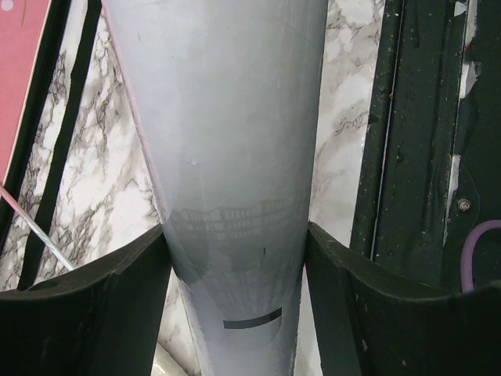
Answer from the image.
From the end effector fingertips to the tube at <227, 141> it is 2.9 in.
